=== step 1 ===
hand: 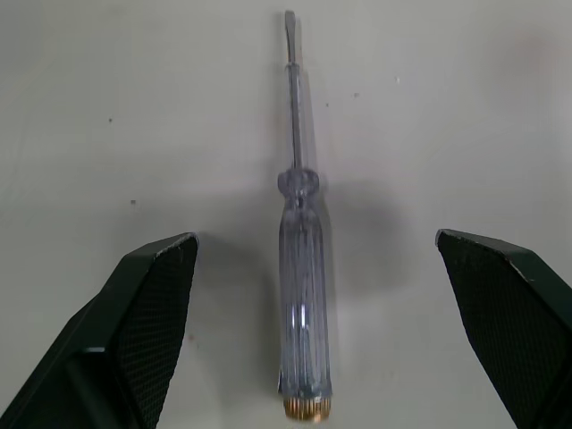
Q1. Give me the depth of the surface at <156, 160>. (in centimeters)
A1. 11.5 cm

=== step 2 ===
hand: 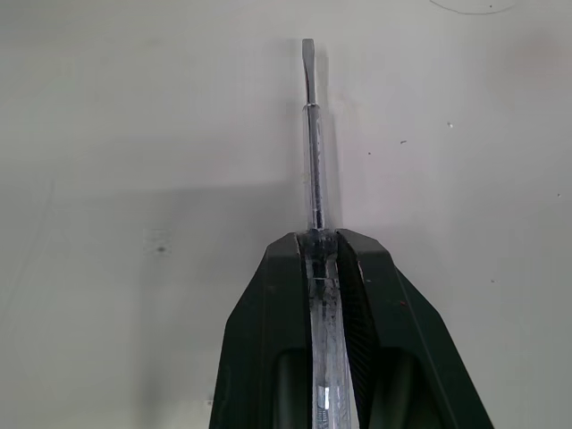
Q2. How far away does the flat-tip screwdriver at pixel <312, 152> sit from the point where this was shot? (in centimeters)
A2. 11.1 cm

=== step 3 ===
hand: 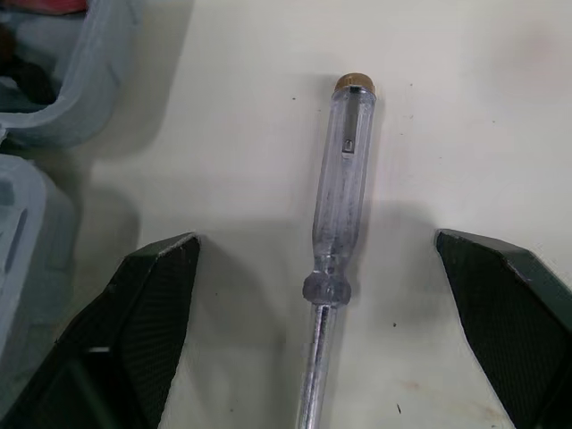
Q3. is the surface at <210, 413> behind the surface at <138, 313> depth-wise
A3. Yes

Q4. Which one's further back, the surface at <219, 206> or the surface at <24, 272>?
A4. The surface at <219, 206>

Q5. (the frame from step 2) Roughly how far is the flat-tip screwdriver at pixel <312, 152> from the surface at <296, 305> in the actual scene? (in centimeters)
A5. 6.0 cm

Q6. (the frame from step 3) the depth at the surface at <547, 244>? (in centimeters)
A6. 10.1 cm

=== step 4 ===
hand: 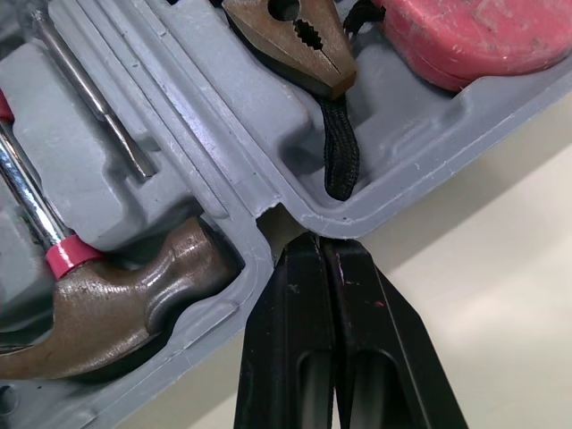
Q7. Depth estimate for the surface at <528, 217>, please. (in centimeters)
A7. 10.4 cm

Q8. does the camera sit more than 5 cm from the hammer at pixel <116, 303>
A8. Yes

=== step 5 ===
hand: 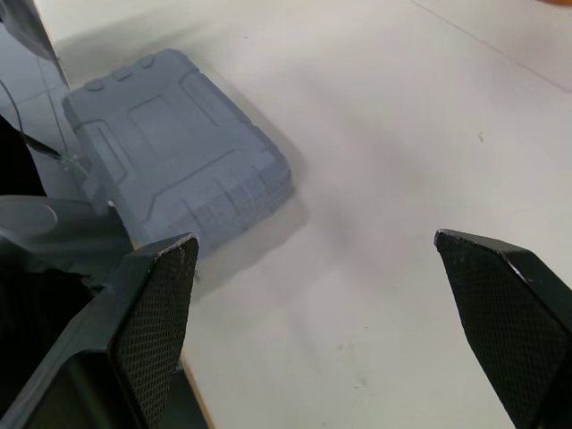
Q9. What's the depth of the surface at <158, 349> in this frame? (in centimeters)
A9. 7.0 cm

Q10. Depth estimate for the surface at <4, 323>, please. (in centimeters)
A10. 27.5 cm

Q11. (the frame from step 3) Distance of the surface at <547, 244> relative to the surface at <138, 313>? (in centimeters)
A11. 10.9 cm

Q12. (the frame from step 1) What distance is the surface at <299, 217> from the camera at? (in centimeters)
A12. 10.3 cm

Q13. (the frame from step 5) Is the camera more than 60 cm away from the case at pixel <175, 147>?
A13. No

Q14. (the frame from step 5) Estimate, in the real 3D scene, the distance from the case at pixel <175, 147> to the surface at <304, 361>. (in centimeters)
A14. 17.7 cm

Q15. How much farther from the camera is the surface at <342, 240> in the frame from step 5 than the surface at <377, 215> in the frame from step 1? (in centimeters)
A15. 13.5 cm

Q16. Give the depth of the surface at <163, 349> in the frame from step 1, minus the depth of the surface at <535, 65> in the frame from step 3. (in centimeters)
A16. -4.4 cm

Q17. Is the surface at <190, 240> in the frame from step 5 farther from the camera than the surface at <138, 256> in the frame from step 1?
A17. Yes

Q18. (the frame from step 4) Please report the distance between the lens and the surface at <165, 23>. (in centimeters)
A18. 10.1 cm

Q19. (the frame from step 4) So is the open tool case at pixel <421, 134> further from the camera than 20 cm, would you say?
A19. No

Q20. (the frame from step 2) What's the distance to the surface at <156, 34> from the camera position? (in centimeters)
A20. 12.3 cm

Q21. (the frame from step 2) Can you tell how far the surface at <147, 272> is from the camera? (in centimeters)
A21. 10.6 cm

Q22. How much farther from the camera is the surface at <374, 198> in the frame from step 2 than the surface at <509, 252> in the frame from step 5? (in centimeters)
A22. 4.0 cm

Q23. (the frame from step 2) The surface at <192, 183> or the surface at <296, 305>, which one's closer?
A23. The surface at <296, 305>

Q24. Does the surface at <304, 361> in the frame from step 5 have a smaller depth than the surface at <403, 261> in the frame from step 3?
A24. No

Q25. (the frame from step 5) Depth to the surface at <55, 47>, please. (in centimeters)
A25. 42.1 cm

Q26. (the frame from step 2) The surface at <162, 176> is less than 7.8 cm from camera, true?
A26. No

